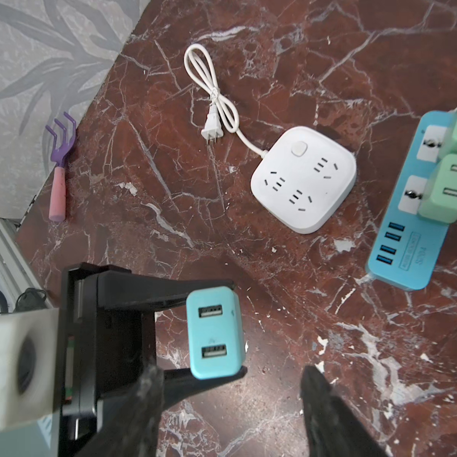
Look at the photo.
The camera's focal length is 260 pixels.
From the camera's own point of view, is the blue strip @ x=403, y=253 toward its left or right?
Answer: right
Towing the white square power strip @ x=304, y=177 and the plug away from the lens together, is the white square power strip @ x=304, y=177 the trailing one?
Answer: no
Suppose the plug and the blue strip @ x=403, y=253 swapped positions. From the camera's view, which side of the blue strip @ x=403, y=253 would the plug sit on, right or left?
Answer: right
Where should a text box go to avoid covering the white square power strip @ x=304, y=177, right or left?
Answer: left
Towing the plug and the blue strip @ x=403, y=253 away from the lens together, is the plug the trailing one?
Answer: yes
Turning the picture a quarter turn counterclockwise, is the white square power strip @ x=304, y=177 then below or above the plug?
Answer: above
